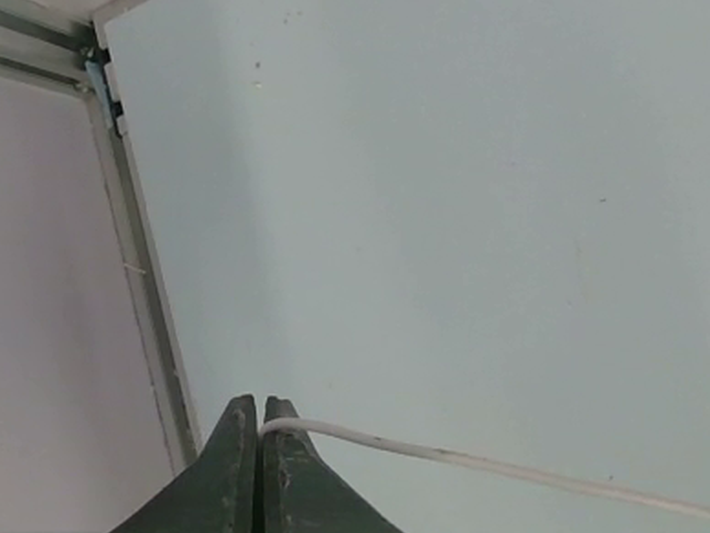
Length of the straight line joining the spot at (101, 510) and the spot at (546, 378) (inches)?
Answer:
8.7in
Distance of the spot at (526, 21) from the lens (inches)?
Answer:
11.5in
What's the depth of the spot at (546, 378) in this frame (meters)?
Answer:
0.292m
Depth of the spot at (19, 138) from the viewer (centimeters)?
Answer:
34.9cm
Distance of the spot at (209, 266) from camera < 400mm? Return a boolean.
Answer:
True
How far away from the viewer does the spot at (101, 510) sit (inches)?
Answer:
13.3in
